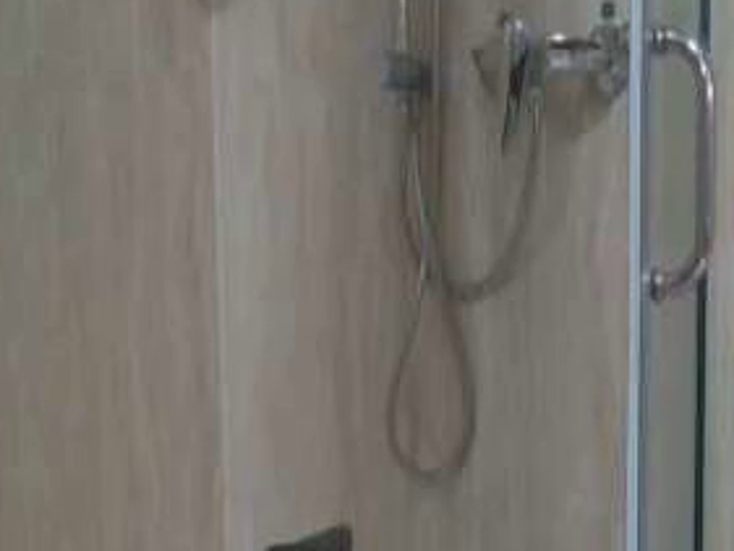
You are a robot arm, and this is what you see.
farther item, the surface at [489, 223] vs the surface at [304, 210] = surface at [304, 210]
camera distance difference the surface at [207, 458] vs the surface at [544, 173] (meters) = 0.3
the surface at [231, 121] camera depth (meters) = 1.3
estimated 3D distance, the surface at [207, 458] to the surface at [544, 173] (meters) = 0.6
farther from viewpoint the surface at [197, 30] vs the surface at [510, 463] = surface at [197, 30]
